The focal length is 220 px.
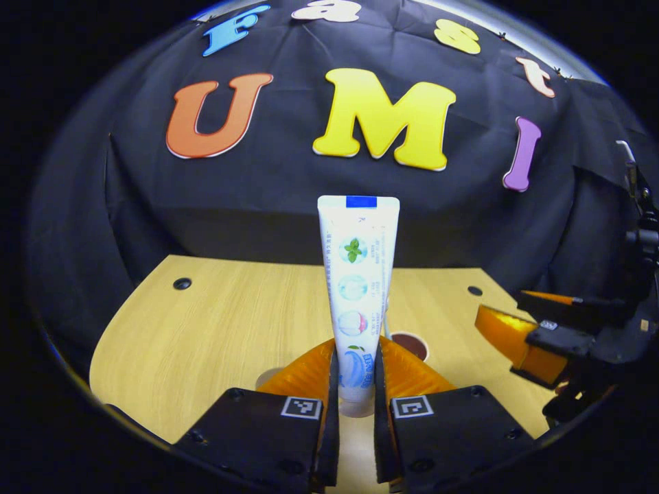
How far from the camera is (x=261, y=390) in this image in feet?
0.236

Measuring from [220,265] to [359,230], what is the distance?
588 millimetres

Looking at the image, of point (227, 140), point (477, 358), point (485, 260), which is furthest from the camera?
point (485, 260)

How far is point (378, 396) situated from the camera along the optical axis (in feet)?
0.236

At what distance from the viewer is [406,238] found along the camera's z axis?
584mm

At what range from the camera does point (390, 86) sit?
0.396 m

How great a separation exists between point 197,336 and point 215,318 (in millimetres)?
66

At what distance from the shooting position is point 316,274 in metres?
0.591

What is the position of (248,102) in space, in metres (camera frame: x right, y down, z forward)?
(-0.222, -0.408, 0.412)

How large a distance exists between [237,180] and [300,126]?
213 millimetres

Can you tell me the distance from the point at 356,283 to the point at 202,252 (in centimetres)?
62.0

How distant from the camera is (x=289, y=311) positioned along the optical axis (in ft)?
1.435

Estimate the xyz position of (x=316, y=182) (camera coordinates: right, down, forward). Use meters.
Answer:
(-0.034, -0.175, 0.511)

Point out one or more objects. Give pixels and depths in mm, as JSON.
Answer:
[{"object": "desk", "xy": [230, 322], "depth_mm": 380}, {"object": "toothpaste", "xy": [357, 274], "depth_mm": 89}]

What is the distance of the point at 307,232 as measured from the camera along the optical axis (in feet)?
1.862

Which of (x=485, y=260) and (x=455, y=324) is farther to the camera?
(x=485, y=260)

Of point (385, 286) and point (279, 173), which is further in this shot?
point (279, 173)

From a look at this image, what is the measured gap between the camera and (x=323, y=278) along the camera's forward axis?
0.574 metres
